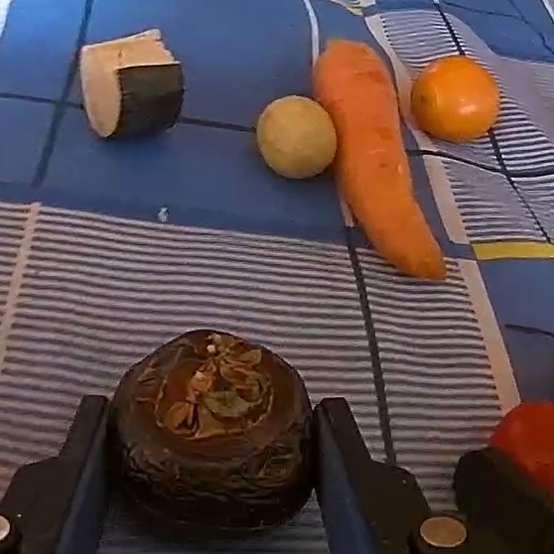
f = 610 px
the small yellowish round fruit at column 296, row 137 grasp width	25 mm
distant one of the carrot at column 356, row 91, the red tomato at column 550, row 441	The carrot
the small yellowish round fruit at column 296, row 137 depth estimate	186 mm
